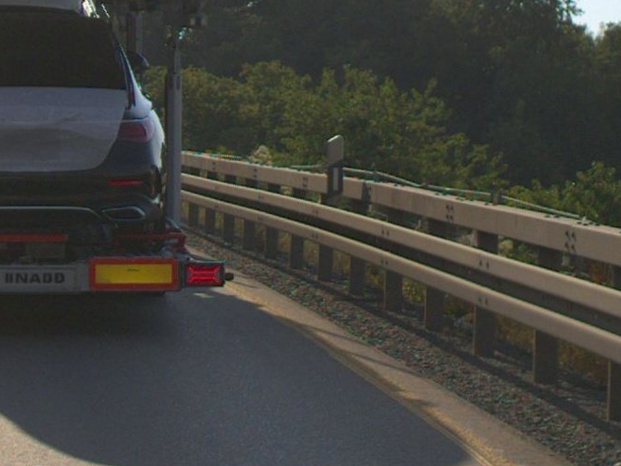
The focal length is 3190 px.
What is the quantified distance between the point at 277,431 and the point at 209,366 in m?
4.55

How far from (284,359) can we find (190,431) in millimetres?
3981

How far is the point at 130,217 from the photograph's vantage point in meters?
19.5

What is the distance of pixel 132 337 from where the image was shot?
65.4 feet

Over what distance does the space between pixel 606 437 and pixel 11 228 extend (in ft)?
24.6

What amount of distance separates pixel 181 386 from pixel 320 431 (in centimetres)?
242

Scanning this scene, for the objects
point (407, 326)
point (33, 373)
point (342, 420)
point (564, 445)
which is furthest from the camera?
point (407, 326)

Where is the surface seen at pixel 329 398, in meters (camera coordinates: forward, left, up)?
(16.00, -0.10, -0.82)

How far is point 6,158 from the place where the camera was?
19.4 metres

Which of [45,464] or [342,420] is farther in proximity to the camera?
[342,420]

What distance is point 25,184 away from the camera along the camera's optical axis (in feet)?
63.3

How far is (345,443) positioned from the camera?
1409cm

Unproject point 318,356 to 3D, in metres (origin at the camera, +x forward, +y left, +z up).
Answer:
(18.76, -0.05, -0.72)

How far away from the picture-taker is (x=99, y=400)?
15.9m

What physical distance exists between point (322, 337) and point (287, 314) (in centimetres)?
218

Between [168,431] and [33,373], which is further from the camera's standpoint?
[33,373]

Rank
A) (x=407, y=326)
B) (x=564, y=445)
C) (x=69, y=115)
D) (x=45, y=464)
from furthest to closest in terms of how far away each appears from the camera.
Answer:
(x=407, y=326) → (x=69, y=115) → (x=564, y=445) → (x=45, y=464)

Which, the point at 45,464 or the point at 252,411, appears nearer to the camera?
the point at 45,464

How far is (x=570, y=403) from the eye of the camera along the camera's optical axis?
16.1 meters

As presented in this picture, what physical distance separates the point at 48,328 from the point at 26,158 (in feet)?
4.67

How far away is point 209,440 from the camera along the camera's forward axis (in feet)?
46.3

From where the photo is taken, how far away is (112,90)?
1982cm

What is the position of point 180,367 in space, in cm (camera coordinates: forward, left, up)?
(1774, 72, -75)
